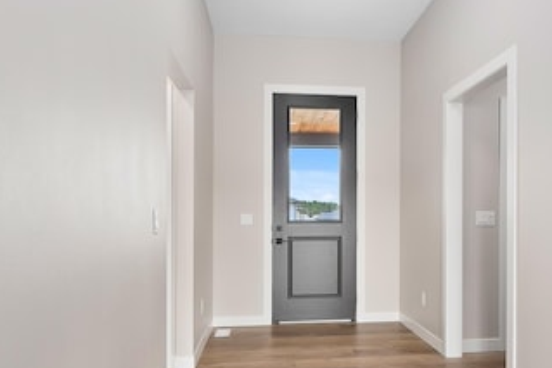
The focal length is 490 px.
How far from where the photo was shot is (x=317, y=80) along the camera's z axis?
5033 mm

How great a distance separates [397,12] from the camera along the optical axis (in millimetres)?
4381

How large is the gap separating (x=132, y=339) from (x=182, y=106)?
2.04 meters

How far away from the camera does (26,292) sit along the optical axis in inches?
43.8

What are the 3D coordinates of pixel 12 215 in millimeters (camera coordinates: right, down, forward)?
(-542, 71, 1076)

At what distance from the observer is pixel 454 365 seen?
11.0ft

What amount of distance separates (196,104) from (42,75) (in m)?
2.50

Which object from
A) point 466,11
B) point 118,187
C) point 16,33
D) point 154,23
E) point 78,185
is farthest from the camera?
point 466,11

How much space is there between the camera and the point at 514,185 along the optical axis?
2615mm

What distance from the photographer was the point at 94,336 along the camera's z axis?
151 cm

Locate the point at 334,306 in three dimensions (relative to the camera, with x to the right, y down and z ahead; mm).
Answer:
(623, 1284, 4922)

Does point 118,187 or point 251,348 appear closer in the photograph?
point 118,187

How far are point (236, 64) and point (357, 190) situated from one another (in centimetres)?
173

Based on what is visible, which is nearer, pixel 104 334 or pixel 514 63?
pixel 104 334

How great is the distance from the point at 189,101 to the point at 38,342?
2.58 m

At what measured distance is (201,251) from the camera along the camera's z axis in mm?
3995

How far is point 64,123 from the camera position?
1368 millimetres

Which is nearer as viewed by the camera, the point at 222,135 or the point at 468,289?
the point at 468,289

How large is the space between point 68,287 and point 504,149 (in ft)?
11.6

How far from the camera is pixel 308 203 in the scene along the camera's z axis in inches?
197

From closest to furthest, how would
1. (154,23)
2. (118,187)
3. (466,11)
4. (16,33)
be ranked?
(16,33), (118,187), (154,23), (466,11)

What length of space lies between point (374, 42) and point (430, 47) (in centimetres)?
103

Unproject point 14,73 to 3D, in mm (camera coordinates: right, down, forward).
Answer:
(-541, -224, 1118)
